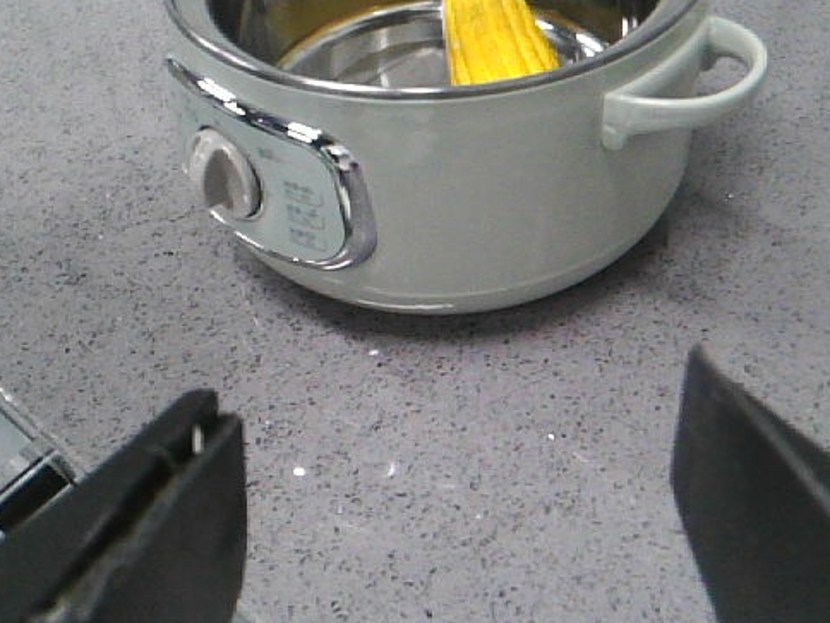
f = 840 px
In the plane perpendicular to the gripper's axis, the tool must move to align with the yellow corn located at (494, 26) by 0.022 meters to the right and 0.013 meters up.
